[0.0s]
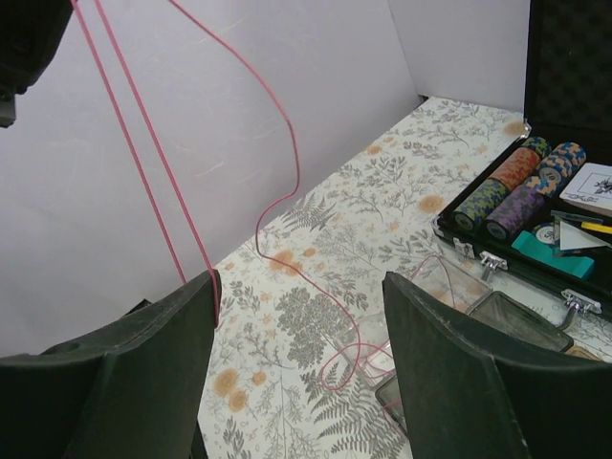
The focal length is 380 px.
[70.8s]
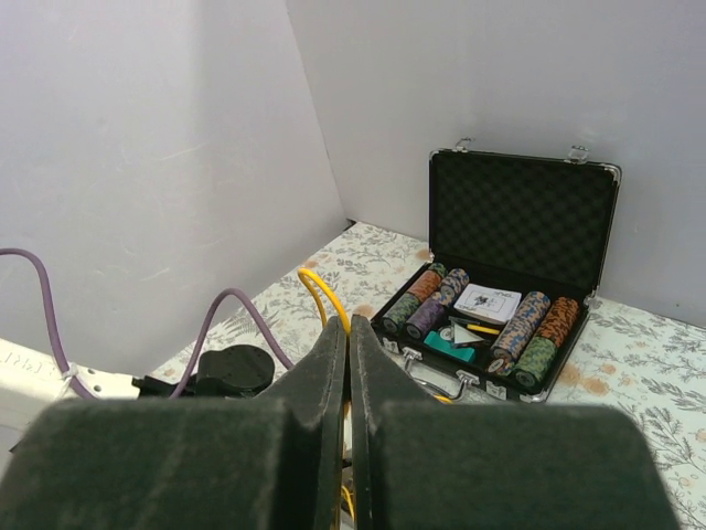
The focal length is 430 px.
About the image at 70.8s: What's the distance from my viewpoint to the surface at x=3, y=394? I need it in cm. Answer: 34.1
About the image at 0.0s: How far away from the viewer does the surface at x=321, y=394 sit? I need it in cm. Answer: 45.0
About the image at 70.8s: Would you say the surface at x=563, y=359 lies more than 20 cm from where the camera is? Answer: yes
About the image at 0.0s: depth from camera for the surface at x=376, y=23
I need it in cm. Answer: 74.5
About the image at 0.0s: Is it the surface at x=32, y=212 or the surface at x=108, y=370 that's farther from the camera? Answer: surface at x=32, y=212
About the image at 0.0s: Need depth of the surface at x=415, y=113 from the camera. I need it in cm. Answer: 79.1
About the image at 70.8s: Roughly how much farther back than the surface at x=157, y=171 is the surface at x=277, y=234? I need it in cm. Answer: 22.8
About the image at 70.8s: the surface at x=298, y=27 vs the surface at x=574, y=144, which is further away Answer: surface at x=298, y=27
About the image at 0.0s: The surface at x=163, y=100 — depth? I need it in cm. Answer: 62.6
